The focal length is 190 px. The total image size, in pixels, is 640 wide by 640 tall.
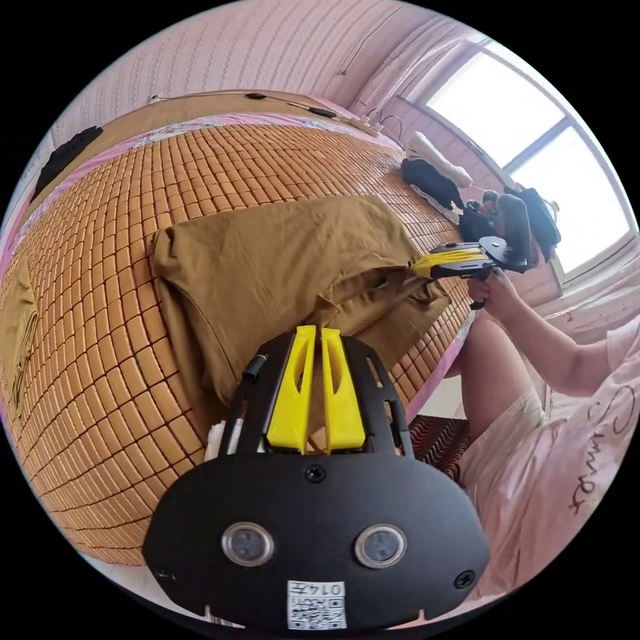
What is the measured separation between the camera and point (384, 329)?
0.884ft

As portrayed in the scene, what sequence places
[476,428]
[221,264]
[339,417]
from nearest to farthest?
[339,417] < [221,264] < [476,428]

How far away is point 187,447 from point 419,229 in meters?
0.639

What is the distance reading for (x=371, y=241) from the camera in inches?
12.85

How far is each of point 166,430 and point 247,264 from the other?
0.215m

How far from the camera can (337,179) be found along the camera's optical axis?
0.373 m

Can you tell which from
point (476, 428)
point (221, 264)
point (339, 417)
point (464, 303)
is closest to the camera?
point (339, 417)

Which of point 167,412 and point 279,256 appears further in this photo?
point 279,256

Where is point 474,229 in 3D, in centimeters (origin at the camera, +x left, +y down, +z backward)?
(-61.5, -39.3, -54.5)

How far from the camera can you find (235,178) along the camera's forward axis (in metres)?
0.262

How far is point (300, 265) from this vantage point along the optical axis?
251 millimetres

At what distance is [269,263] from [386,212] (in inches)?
12.15

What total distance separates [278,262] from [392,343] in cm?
19.9

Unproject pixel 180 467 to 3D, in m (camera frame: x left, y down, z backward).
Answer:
(0.148, 0.146, -0.128)

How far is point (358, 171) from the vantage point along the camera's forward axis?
0.433 metres

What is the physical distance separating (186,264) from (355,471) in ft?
0.808

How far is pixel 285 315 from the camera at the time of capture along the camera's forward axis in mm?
221

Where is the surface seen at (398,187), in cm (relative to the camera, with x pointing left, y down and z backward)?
(-25.8, -46.8, -50.1)

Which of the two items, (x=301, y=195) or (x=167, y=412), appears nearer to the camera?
(x=167, y=412)

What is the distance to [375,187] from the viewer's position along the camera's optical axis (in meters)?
0.434

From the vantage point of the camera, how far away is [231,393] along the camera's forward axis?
0.173 metres

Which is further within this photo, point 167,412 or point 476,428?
point 476,428

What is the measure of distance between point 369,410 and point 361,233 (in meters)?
0.333
